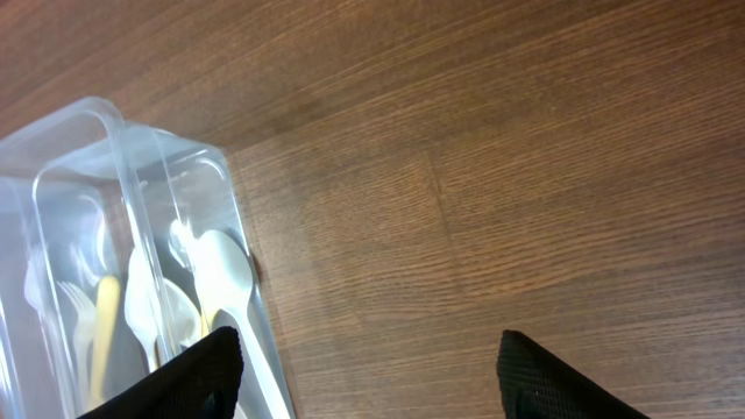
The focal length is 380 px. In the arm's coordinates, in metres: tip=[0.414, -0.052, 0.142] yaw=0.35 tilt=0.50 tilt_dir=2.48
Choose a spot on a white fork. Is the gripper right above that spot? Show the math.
White fork: pixel (84, 332)
Spot straight below the gripper: (436, 260)
Error right in the image ≈ -0.316 m
Error up in the image ≈ -0.082 m
Image right, in the arm's axes = (cos(yaw), sin(yaw)) = (cos(0.35), sin(0.35)) = (0.939, 0.343)
Image up, in the arm's axes = (-sin(yaw), cos(yaw)) = (-0.343, 0.939)
Move = error right × image right + error up × image up = -0.316 × (0.939, 0.343) + (-0.082) × (-0.343, 0.939) = (-0.269, -0.185) m
Target = tip + move = (0.414, -0.052) + (-0.269, -0.185) = (0.145, -0.237) m
Distance to move = √((-0.269)² + (-0.185)²) = 0.326 m
Lined up (within 0.02 m)? 0.326 ≥ 0.02, so no
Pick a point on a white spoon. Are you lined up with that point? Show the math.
White spoon: pixel (224, 275)
Spot straight below the gripper: (436, 260)
Error right in the image ≈ -0.155 m
Error up in the image ≈ -0.017 m
Image right, in the arm's axes = (cos(yaw), sin(yaw)) = (cos(0.35), sin(0.35)) = (0.939, 0.343)
Image up, in the arm's axes = (-sin(yaw), cos(yaw)) = (-0.343, 0.939)
Move = error right × image right + error up × image up = -0.155 × (0.939, 0.343) + (-0.017) × (-0.343, 0.939) = (-0.140, -0.069) m
Target = tip + move = (0.414, -0.052) + (-0.140, -0.069) = (0.274, -0.121) m
Distance to move = √((-0.140)² + (-0.069)²) = 0.156 m
Lined up (within 0.02 m)? 0.156 ≥ 0.02, so no
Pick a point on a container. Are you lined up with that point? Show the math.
Container: pixel (107, 180)
Spot straight below the gripper: (436, 260)
Error right in the image ≈ -0.278 m
Error up in the image ≈ 0.055 m
Image right, in the arm's axes = (cos(yaw), sin(yaw)) = (cos(0.35), sin(0.35)) = (0.939, 0.343)
Image up, in the arm's axes = (-sin(yaw), cos(yaw)) = (-0.343, 0.939)
Move = error right × image right + error up × image up = -0.278 × (0.939, 0.343) + 0.055 × (-0.343, 0.939) = (-0.280, -0.044) m
Target = tip + move = (0.414, -0.052) + (-0.280, -0.044) = (0.134, -0.096) m
Distance to move = √((-0.280)² + (-0.044)²) = 0.283 m
Lined up (within 0.02 m)? 0.283 ≥ 0.02, so no
